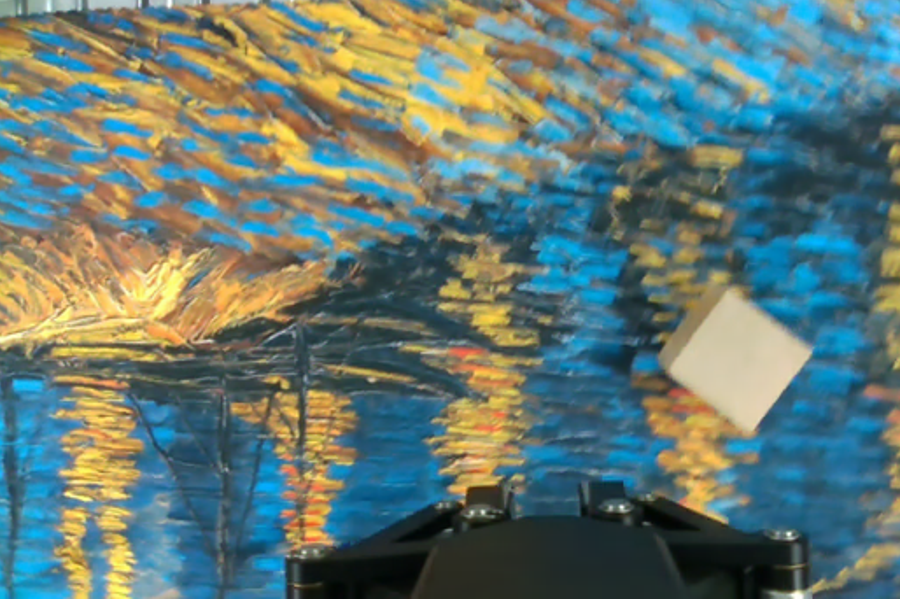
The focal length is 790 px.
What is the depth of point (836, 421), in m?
0.509
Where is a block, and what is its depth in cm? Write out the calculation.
Position in the image: (734, 356)
Opposite edges: (702, 398), (765, 312)
Apparent size = √((765 − 702)² + (398 − 312)²) = 107 px
True size ≈ 6.0 cm
Distance = focal length × true size / apparent size = 790 × 6.0 / 107 = 44.3 cm
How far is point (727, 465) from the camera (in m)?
0.513
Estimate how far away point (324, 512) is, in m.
0.522
